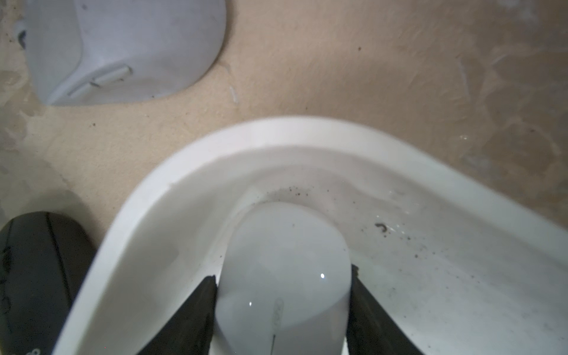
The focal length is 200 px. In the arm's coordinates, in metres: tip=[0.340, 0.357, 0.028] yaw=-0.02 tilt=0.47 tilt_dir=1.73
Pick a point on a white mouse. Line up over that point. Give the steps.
White mouse: pixel (285, 282)
Spot straight below the gripper: (282, 289)
Gap right in the picture ≈ 0.003 m
Gap up in the picture ≈ 0.014 m
Picture right, in the arm's axes = (cos(yaw), sin(yaw)) = (cos(-0.02), sin(-0.02)) = (1.000, -0.020)
Picture up, in the arm's axes = (-sin(yaw), cos(yaw)) = (0.020, 1.000)
Move = gap right * picture right + gap up * picture up = 0.003 * (1.000, -0.020) + 0.014 * (0.020, 1.000) = (0.003, 0.014) m
Target = tip + move = (0.340, 0.357) + (0.003, 0.014) = (0.343, 0.371) m
Length of the move = sqrt(0.003^2 + 0.014^2) = 0.014 m
Lined up before moving (within 0.02 m)? 0.014 < 0.02, so yes
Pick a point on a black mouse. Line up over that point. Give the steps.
Black mouse: pixel (46, 247)
Spot straight below the gripper: (282, 289)
Gap right in the picture ≈ -0.126 m
Gap up in the picture ≈ 0.014 m
Picture right, in the arm's axes = (cos(yaw), sin(yaw)) = (cos(-0.02), sin(-0.02)) = (1.000, -0.020)
Picture up, in the arm's axes = (-sin(yaw), cos(yaw)) = (0.020, 1.000)
Move = gap right * picture right + gap up * picture up = -0.126 * (1.000, -0.020) + 0.014 * (0.020, 1.000) = (-0.126, 0.017) m
Target = tip + move = (0.340, 0.357) + (-0.126, 0.017) = (0.214, 0.374) m
Length of the move = sqrt((-0.126)^2 + 0.017^2) = 0.127 m
Lined up before moving (within 0.02 m)? 0.127 >= 0.02, so no
